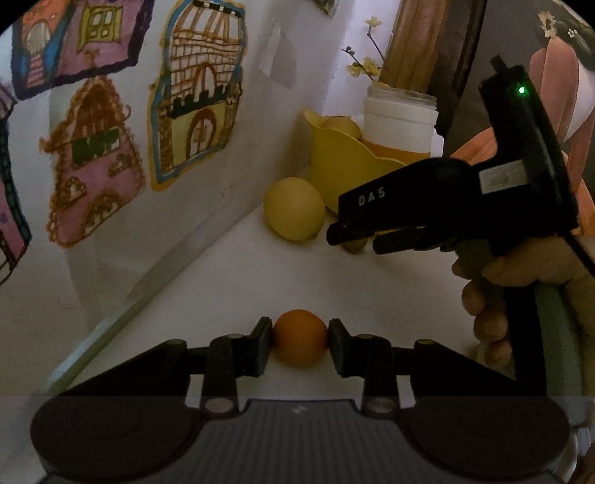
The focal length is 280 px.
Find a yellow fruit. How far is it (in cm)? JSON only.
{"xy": [294, 205], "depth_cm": 23.0}
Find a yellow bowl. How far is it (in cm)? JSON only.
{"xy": [341, 164], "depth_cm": 24.9}
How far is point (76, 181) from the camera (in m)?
0.069
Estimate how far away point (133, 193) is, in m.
0.102
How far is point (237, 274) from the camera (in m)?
0.201
